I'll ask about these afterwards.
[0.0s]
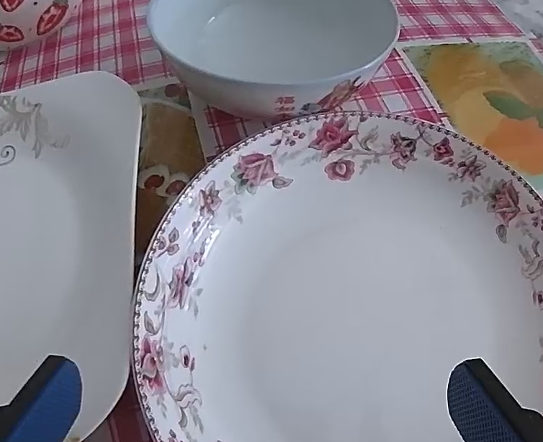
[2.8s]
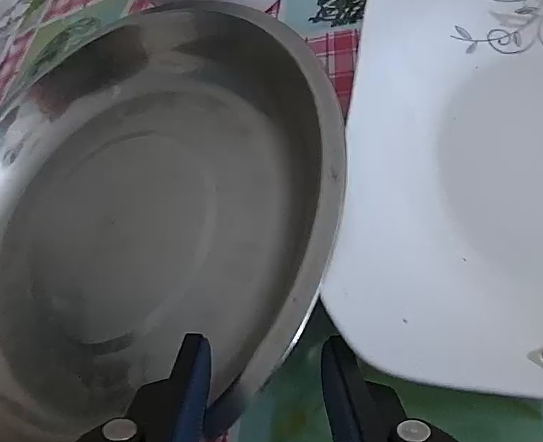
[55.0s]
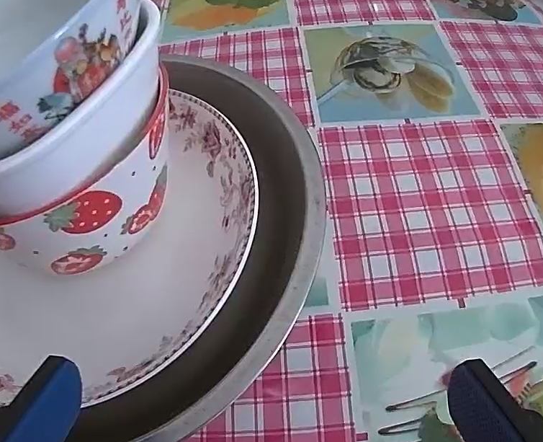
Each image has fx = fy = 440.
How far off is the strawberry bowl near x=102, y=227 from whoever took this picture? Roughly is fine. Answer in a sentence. The strawberry bowl near x=102, y=227 has a depth from the camera of 157 millimetres.
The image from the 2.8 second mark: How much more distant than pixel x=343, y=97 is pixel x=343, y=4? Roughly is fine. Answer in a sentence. The camera's distance to pixel x=343, y=4 is greater than its distance to pixel x=343, y=97 by 30 millimetres.
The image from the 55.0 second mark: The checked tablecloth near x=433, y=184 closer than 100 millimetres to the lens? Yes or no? no
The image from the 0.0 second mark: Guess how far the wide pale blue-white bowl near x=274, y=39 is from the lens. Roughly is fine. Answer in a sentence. The wide pale blue-white bowl near x=274, y=39 is at a depth of 211 millimetres.
